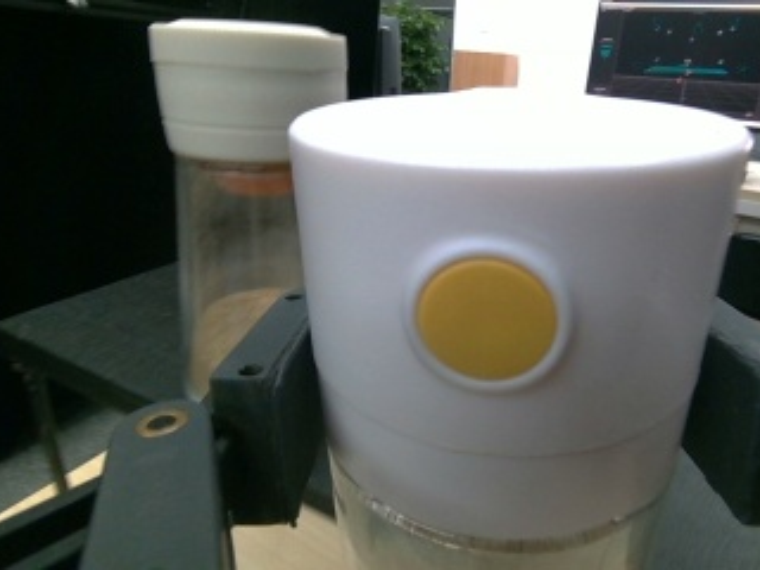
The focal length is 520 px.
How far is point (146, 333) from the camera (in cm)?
24.1
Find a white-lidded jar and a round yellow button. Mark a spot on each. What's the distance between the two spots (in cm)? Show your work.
White-lidded jar: pixel (245, 72), depth ≈ 13.2 cm
Round yellow button: pixel (485, 312), depth ≈ 5.9 cm
Offset in the image plane ≈ 8.0 cm
Depth offset = 13.2 − 5.9 = 7.3 cm
Total distance = √(offset in the image plane² + depth offset²) = √(8.0² + 7.3²) = 10.8 cm
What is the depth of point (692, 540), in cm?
18.0
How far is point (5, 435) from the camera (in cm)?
122.2
